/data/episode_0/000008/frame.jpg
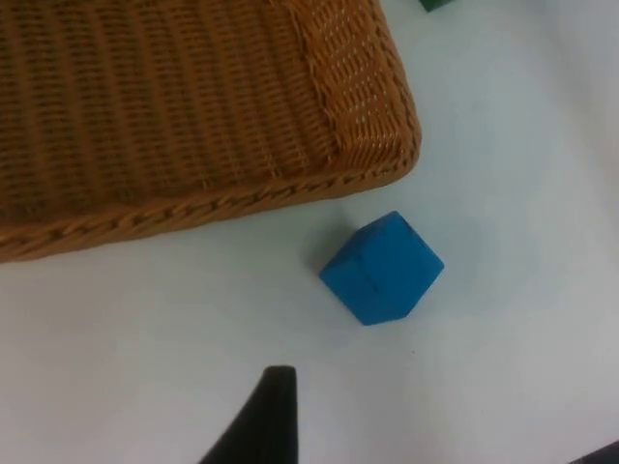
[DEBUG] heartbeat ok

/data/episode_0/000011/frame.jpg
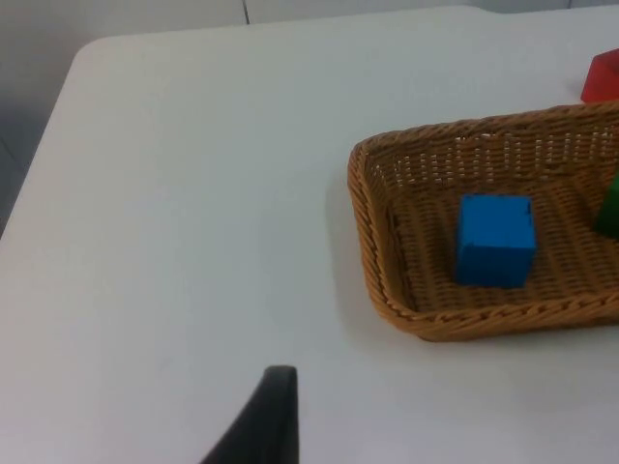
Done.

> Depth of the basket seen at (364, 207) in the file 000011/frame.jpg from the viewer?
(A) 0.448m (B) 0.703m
A
